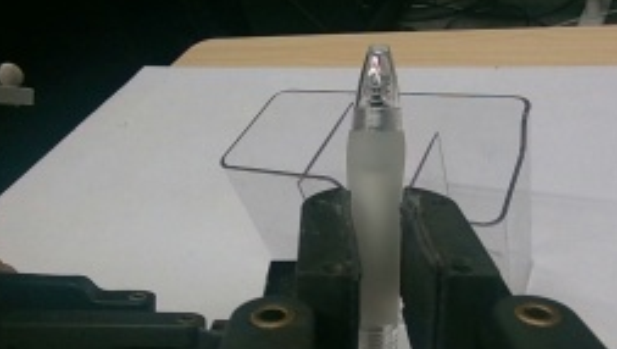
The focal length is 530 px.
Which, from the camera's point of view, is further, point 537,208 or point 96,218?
point 96,218

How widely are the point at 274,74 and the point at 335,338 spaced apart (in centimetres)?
47.6

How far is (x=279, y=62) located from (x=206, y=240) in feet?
0.891

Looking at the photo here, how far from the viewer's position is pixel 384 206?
0.088 m

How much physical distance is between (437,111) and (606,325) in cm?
12.7

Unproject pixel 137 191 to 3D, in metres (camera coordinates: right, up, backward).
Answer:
(-0.140, -0.015, -0.443)

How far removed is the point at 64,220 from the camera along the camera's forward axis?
44.2cm

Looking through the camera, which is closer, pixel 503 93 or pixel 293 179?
pixel 293 179

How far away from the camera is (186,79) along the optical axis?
1.910ft

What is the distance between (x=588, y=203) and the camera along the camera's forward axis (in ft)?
0.962

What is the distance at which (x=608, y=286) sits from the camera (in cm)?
25.2

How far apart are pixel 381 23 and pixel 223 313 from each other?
1.578m

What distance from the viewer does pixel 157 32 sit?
1448mm

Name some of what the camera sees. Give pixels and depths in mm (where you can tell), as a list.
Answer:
- frosted white cap (374, 154): 87 mm
- clear divided box (471, 154)

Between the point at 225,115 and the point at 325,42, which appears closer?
the point at 225,115

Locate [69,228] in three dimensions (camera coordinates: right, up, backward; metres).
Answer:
(-0.192, -0.044, -0.432)

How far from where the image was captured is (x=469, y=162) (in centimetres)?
25.2

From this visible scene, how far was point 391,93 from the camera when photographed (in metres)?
0.091
